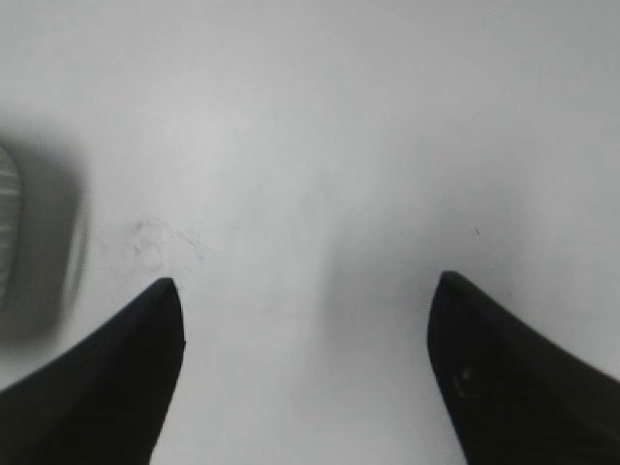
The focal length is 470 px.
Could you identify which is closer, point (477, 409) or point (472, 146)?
point (477, 409)

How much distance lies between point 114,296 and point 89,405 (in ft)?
0.777

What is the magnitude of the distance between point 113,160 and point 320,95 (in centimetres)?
13.1

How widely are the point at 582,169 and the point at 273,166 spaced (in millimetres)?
181

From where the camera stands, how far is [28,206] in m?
0.293

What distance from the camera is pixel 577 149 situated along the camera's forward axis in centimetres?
28.0

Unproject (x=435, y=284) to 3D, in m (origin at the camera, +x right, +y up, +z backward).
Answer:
(0.074, -0.042, -0.285)

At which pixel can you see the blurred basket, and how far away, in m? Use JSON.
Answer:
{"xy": [9, 224], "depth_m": 0.284}

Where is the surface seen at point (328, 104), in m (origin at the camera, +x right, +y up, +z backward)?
(0.010, 0.066, -0.285)

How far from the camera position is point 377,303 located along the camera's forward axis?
0.286 m

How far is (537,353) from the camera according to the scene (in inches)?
3.25

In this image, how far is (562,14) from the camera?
0.279 metres

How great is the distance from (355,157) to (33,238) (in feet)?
0.665

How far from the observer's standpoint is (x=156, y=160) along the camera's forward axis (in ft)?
0.950

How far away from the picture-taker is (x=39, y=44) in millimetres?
292

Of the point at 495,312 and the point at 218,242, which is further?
the point at 218,242

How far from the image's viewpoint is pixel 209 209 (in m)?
0.289
